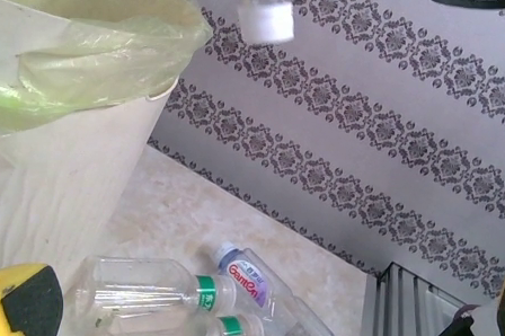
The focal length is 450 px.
sideways offset of the bin at pixel column 23, row 135 from fingertips (millimeters; count right as positive)	-169
forward gap from the jaw tips along the tool axis to the bin at pixel column 23, row 135 (millimeters)	188
